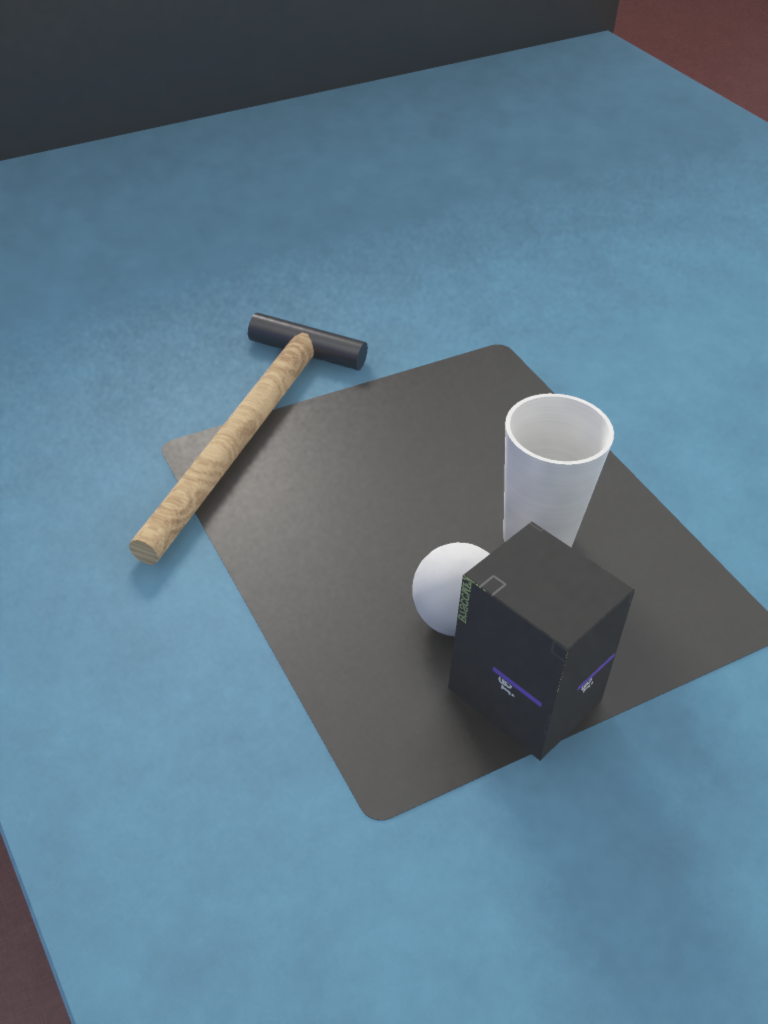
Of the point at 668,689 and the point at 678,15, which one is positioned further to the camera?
the point at 678,15

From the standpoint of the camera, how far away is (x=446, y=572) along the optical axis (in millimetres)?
750

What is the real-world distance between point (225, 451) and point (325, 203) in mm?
446

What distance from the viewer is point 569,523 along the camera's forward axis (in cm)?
81.1

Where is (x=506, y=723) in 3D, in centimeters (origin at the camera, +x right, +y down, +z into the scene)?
(8.1, 14.0, 72.6)

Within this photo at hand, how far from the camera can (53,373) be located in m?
0.989

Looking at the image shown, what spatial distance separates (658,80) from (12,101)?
0.837 m

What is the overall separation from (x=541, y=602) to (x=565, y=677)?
0.048 meters

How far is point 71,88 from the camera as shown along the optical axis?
124.9cm

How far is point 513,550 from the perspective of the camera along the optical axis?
690 millimetres

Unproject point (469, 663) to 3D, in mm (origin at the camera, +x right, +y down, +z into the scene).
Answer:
(56, 100, 721)

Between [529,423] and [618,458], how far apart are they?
0.494ft

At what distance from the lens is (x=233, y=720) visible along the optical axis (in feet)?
2.410

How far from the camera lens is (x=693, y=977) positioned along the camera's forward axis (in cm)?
62.4

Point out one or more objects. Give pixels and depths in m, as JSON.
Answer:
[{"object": "box", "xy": [536, 637], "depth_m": 0.652}]

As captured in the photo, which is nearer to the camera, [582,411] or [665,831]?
[665,831]

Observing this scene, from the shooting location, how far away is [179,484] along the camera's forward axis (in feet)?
2.817

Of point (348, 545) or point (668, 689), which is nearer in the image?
point (668, 689)
